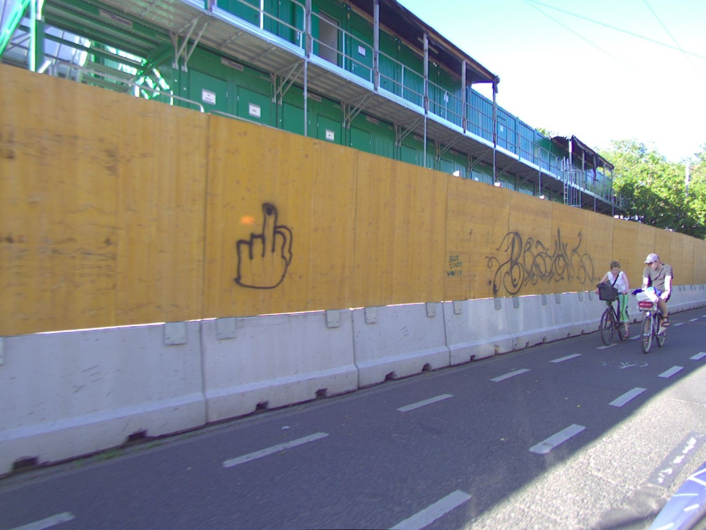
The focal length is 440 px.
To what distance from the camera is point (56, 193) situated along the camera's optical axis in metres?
3.60

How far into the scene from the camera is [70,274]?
3690 mm

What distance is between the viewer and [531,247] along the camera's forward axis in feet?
29.6

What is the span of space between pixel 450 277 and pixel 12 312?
5.67 meters

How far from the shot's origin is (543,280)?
954cm

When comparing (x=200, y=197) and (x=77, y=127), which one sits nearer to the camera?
(x=77, y=127)

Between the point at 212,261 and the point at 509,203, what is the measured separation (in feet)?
19.6

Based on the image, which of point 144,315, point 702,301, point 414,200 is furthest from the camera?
point 702,301

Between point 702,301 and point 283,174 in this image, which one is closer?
point 283,174

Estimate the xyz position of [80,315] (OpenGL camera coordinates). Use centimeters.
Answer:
(-234, -41, -376)

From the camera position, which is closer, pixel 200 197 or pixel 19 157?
pixel 19 157

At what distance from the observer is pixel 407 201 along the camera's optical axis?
642cm

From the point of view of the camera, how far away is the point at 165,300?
425 centimetres

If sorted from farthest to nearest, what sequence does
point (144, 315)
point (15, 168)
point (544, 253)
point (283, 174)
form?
point (544, 253), point (283, 174), point (144, 315), point (15, 168)

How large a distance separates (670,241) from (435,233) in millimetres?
13691

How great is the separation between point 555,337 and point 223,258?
7.70 m

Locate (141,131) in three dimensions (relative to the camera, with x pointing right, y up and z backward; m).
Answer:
(-1.94, 1.18, -4.01)

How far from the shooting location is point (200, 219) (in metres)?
4.43

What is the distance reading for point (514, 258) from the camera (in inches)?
335

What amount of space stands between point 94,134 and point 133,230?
846 millimetres

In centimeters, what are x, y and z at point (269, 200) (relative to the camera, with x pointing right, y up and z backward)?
(-93, 69, -488)

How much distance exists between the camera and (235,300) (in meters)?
4.69

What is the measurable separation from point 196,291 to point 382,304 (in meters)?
2.66
